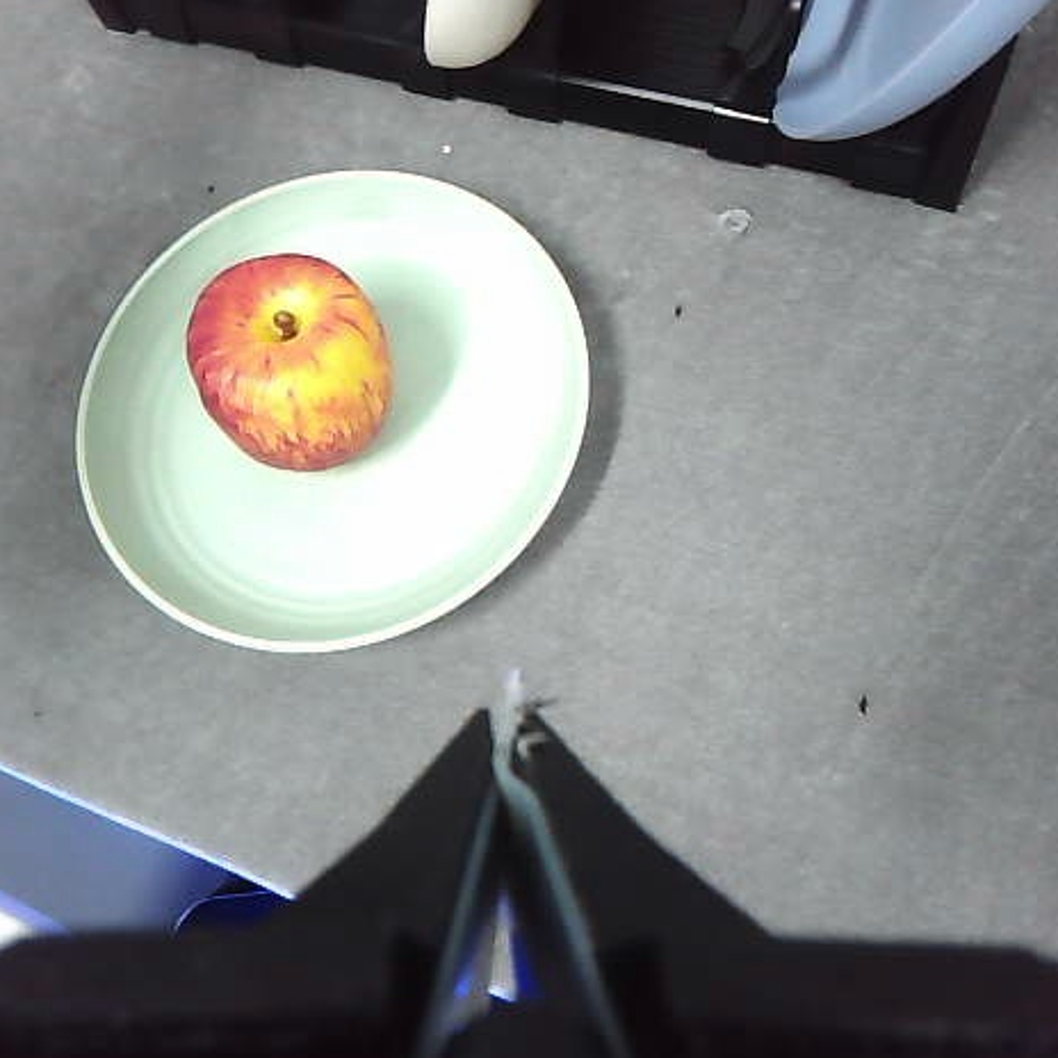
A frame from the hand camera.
The real-world width of the apple at (286, 336) is close to 66 mm.
The breadth of the green plate at (345, 555) is about 195 mm.
Measured point to point, the green plate at (345, 555) and the apple at (286, 336) are 83 mm apart.
The camera sees the green plate at (345, 555) at a depth of 386 mm.
